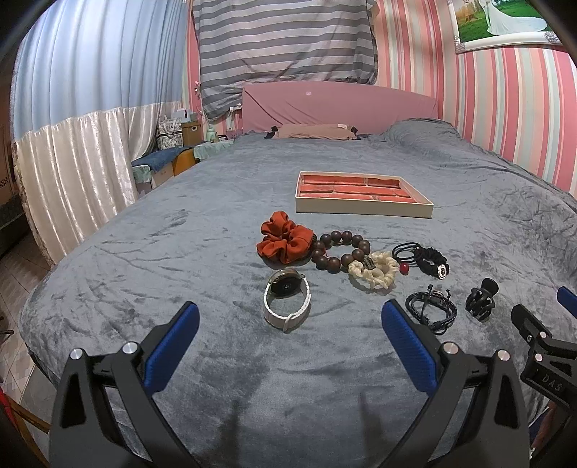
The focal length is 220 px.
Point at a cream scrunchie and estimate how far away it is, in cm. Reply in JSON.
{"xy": [373, 275], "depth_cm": 29.5}
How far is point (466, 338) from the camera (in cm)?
18.5
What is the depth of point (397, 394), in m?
0.151
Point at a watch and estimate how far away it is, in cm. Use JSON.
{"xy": [287, 301], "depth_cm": 27.7}
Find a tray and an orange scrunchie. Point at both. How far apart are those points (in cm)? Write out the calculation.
Tray: pixel (361, 211), depth ~ 47.2 cm
Orange scrunchie: pixel (285, 241), depth ~ 32.5 cm
Difference across the image ~ 17.6 cm
Depth difference = 47.2 - 32.5 = 14.7 cm
Straight-line distance = sqrt(difference across the image**2 + depth difference**2) = sqrt(17.6**2 + 14.7**2) = 22.9 cm
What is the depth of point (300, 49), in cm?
155.9
